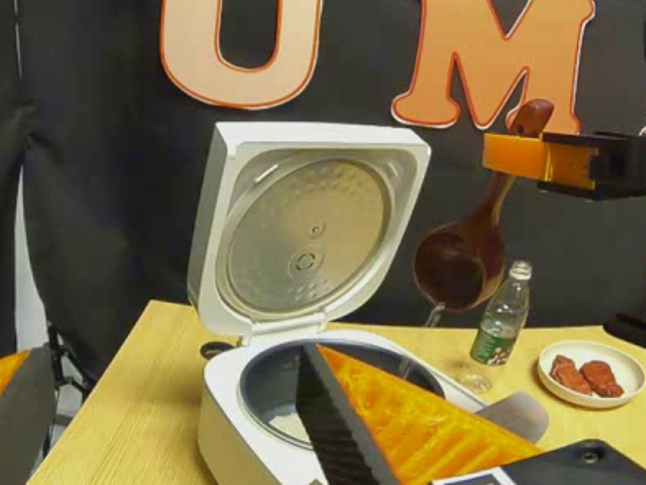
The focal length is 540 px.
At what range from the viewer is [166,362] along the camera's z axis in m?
0.702

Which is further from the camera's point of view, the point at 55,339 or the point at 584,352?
the point at 55,339

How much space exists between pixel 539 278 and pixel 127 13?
0.940 m

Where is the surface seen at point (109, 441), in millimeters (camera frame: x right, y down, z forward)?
(-216, 264, 520)

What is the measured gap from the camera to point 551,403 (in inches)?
26.40

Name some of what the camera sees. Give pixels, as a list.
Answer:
- wooden spoon [474,235]
- open rice cooker [293,433]

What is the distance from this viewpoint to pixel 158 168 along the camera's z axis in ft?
2.963

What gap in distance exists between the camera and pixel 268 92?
82.8 cm

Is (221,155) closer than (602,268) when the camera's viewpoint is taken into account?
Yes

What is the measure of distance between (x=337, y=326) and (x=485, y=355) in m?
0.283

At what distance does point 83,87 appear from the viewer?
0.841 meters

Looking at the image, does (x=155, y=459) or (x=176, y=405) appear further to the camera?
(x=176, y=405)

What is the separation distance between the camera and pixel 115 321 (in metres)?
1.059

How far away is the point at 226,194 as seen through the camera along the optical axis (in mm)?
401

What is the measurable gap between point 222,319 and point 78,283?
0.648 meters

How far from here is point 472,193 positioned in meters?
0.887

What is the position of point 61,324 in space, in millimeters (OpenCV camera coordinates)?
(-550, 225, 1037)

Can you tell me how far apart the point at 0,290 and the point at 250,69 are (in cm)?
66.4
